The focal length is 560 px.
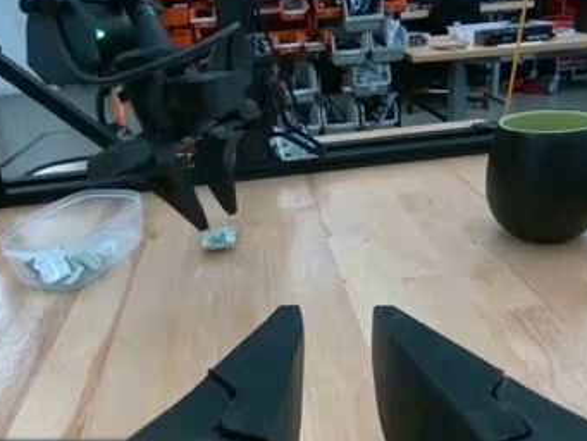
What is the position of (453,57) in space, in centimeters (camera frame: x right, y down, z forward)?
(67.1, -68.3, 237.8)

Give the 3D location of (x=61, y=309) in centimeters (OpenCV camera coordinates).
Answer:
(-19.8, 7.6, 46.9)

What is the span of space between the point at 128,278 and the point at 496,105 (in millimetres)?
3593

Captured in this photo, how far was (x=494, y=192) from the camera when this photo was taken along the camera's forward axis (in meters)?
0.513

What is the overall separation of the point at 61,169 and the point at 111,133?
0.133m

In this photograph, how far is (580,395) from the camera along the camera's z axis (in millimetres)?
328

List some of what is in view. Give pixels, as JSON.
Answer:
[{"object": "clear tub", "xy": [73, 238]}]

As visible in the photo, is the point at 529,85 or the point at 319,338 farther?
the point at 529,85

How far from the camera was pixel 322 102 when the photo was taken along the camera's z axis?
98.70 inches

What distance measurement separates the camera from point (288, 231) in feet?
1.901

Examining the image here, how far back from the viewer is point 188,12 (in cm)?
235.1

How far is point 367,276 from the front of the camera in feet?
1.576

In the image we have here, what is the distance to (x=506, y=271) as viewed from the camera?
1.532 feet

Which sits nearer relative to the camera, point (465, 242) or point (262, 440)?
point (262, 440)

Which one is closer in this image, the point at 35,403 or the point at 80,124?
the point at 35,403

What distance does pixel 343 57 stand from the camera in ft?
7.581

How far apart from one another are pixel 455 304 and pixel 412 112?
313.3 centimetres

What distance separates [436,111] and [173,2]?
1745 millimetres
